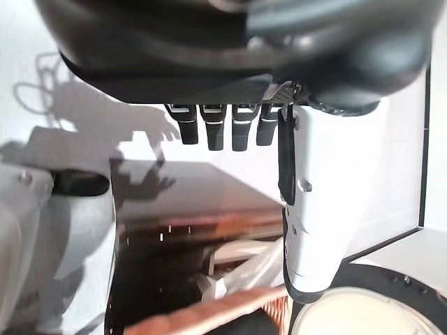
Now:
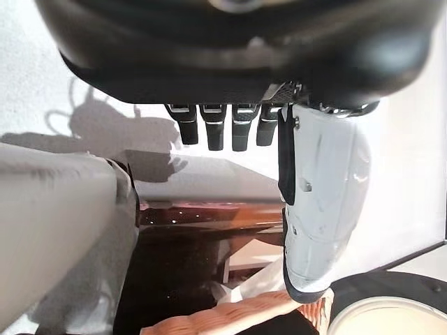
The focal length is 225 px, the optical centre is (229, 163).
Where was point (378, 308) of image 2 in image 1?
[342, 297]
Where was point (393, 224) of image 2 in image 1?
[367, 219]
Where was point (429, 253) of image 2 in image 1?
[399, 245]
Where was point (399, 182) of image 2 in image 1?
[373, 180]
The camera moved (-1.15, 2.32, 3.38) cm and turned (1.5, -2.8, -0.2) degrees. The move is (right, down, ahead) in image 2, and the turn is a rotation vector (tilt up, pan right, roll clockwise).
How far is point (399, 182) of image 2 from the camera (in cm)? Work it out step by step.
Same point in image 1: (373, 180)
Lens distortion: small
Corrected for the turn = (373, 180) rotated by (-1.5, 2.8, 0.2) degrees = (389, 187)
Shift in x = 389 − 399 = -10 px
Pixels from centre = 389 − 229 = 160 px
Depth = (focal length × move right − pixels from centre × move ahead) / shift = (225 × (-1.15) − 160 × 3.38) / (-10) = (-258.75 − 540.8) / (-10) = -799.55 / (-10) = 80.0 cm
